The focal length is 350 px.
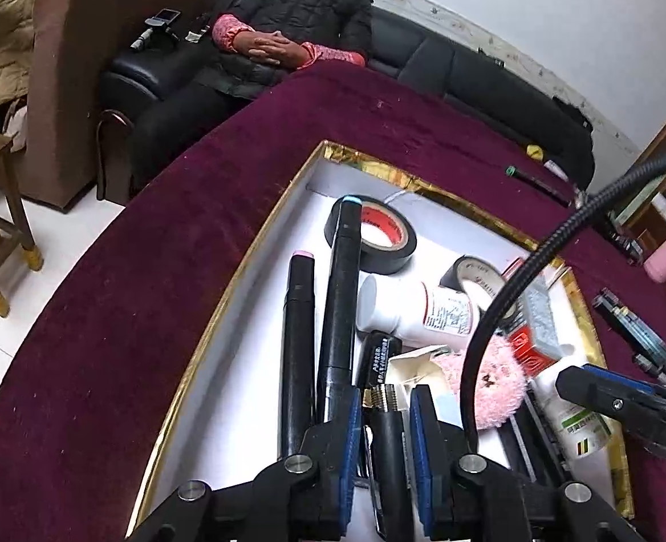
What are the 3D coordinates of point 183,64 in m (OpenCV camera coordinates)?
(-0.498, -0.672, 0.918)

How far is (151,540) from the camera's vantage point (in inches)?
1.87

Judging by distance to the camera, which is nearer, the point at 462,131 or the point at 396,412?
the point at 396,412

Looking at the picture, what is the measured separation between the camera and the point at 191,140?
0.889 meters

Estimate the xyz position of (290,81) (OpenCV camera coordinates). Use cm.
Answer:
(-6.0, -24.1, 39.9)

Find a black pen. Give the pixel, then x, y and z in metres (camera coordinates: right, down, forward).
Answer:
(392, 471), at (0.020, 0.072, 0.110)

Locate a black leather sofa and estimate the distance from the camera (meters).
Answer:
[425,51], 1.164 meters

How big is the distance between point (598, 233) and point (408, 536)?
617mm

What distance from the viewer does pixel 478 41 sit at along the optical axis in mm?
1247

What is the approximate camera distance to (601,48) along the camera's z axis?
105.5 centimetres

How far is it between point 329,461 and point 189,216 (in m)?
0.169

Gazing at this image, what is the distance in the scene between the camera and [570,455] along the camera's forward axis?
0.133 metres

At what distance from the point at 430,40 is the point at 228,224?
1.389 m

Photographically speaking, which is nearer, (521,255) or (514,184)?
(521,255)

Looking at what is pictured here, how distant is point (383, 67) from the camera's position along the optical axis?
3.953 feet

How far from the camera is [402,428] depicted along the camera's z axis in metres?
0.123

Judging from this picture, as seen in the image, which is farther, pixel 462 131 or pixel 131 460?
pixel 462 131

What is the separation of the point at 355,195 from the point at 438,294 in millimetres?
103

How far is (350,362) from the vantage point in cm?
14.9
